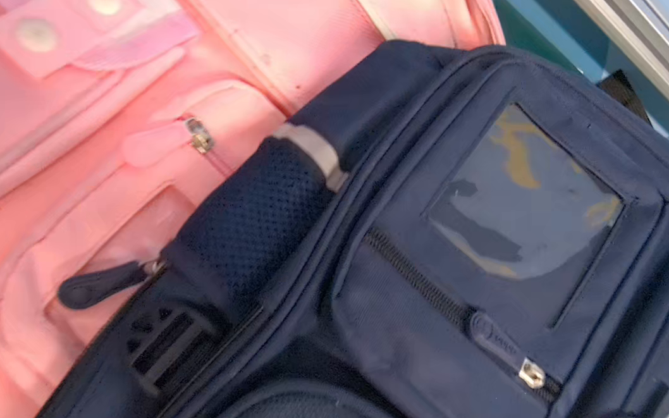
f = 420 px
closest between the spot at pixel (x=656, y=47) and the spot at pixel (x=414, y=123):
the spot at pixel (x=414, y=123)
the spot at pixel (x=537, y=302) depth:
175 millimetres
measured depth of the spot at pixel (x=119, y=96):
190 millimetres
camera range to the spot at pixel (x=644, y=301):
185 millimetres
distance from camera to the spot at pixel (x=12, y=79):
174 millimetres
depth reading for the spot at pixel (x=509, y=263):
179 millimetres
